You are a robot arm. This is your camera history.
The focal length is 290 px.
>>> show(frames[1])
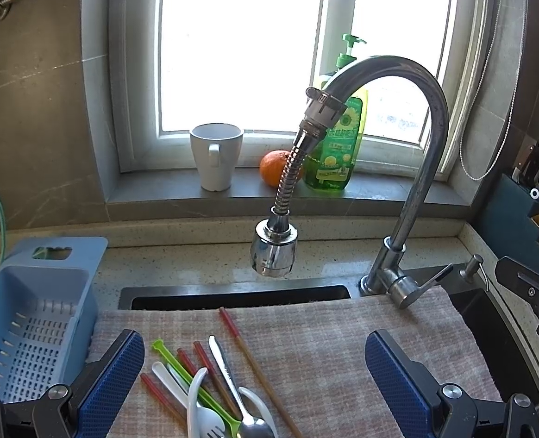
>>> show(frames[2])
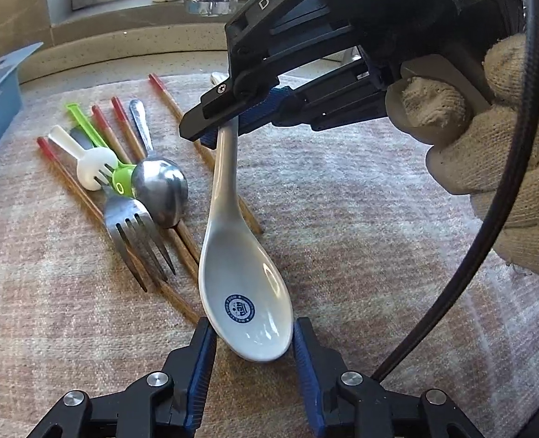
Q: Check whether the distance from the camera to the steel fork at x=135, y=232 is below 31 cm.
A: yep
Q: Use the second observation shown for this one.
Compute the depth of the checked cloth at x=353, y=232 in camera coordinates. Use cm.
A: 17.6
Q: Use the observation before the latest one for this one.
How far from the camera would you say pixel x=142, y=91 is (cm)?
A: 43.6
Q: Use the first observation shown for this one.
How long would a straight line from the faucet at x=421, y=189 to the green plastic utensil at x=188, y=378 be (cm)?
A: 35.0
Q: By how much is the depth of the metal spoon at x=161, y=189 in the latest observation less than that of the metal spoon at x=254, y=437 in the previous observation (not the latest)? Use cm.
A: 5.3
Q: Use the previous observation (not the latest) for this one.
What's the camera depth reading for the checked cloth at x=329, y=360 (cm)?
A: 29.8
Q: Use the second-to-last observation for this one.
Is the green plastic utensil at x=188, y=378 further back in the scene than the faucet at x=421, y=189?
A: nope
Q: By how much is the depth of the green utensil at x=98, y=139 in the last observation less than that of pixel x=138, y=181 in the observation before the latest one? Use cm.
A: 29.5
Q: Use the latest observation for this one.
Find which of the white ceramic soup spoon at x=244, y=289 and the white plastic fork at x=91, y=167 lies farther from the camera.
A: white plastic fork
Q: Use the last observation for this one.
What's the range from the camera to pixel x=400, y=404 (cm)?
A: 6.6
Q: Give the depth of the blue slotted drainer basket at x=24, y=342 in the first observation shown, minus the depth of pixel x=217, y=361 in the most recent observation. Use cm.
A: 14.0
